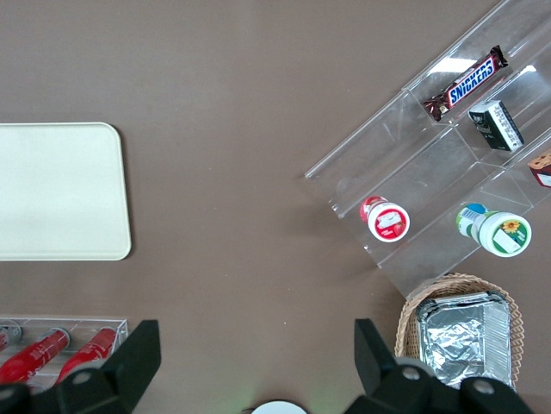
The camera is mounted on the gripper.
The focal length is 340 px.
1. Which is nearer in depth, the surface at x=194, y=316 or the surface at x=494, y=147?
I'd say the surface at x=494, y=147.
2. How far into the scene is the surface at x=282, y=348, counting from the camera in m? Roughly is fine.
Roughly 0.69 m from the viewpoint.
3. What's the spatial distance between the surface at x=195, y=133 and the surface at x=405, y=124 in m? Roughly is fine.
I'd say 0.36 m.
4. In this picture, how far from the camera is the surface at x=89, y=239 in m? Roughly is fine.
About 0.65 m from the camera.
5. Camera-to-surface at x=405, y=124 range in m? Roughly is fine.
Maybe 0.59 m.
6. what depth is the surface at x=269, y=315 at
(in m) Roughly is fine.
0.68 m or so.
